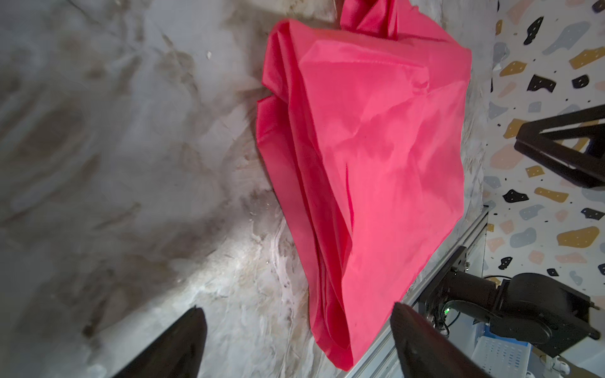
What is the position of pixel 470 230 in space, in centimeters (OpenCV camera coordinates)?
(37.1, 7.3, 46.0)

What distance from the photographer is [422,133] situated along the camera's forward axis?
0.19m

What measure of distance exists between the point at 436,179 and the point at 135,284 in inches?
9.83

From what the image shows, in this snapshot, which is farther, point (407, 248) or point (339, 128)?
point (407, 248)

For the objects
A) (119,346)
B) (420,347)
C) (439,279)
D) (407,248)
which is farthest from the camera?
(439,279)

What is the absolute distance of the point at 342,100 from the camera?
11.3cm

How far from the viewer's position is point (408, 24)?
0.17m

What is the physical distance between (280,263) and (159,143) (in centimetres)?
10.0

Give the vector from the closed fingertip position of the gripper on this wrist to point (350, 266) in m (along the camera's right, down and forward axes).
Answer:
(0.032, -0.008, 0.038)

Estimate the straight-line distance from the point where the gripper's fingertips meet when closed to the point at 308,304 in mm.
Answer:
84

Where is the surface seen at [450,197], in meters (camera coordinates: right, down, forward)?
(0.167, 0.002, 0.235)

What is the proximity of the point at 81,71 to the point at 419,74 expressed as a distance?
18.8 cm

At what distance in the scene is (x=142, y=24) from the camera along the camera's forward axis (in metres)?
0.09

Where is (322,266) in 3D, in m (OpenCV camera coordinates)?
(0.017, 0.051, 0.159)

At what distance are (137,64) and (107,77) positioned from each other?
0.01m

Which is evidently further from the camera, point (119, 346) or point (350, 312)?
point (350, 312)

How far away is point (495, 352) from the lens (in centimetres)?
56.6

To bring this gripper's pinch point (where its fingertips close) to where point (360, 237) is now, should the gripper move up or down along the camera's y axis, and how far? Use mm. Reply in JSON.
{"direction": "up", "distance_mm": 24}

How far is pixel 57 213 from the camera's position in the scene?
80 mm

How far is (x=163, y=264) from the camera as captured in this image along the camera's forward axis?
4.11 inches

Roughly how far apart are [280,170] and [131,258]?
85mm

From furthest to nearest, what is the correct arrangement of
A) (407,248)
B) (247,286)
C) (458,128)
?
(458,128)
(407,248)
(247,286)

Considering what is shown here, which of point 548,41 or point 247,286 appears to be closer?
point 247,286

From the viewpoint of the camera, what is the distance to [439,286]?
13.44 inches

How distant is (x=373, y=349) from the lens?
0.814 feet

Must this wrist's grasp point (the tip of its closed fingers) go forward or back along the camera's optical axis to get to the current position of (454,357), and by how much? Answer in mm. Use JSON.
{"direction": "back", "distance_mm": 33}

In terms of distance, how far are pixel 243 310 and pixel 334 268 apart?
6.3 cm
